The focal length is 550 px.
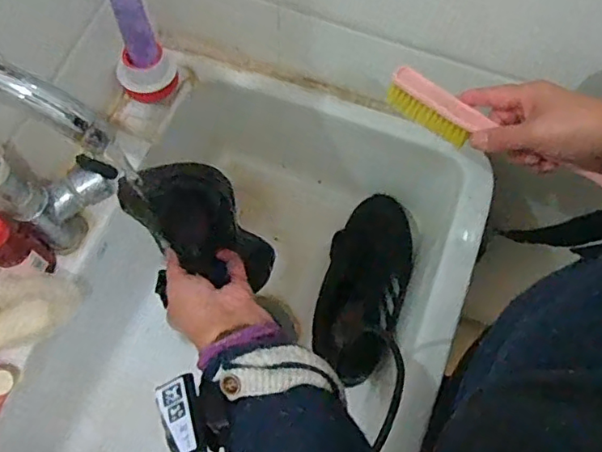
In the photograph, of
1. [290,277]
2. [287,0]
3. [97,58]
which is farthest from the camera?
[290,277]

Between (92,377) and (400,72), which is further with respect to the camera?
(92,377)

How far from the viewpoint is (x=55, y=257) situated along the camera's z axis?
59.2 cm

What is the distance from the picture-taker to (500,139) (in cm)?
47.6

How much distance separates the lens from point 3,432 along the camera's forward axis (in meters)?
0.635

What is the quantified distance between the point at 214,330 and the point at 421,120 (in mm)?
268

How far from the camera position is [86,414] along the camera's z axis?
696 millimetres

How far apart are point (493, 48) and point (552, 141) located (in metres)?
0.154

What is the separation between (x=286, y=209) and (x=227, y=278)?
0.967 feet

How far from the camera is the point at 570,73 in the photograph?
0.543m

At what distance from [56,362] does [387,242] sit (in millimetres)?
451

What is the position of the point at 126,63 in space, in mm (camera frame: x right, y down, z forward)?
(-203, -189, 632)

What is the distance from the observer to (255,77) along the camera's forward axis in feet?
2.309

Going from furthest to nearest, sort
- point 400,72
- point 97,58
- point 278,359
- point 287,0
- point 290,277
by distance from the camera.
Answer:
1. point 290,277
2. point 97,58
3. point 287,0
4. point 400,72
5. point 278,359

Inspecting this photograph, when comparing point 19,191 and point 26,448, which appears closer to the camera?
point 19,191

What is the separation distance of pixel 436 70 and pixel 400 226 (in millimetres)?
239

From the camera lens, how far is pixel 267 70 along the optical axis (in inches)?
28.01

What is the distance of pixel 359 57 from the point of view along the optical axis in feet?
2.054

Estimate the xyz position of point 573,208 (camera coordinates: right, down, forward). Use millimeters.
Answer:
(370, -25, 754)

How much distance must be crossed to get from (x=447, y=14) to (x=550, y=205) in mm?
351

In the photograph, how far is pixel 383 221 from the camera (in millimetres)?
765

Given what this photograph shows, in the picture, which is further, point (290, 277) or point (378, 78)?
point (290, 277)

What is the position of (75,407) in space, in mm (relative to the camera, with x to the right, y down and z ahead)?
(-281, 226, 692)
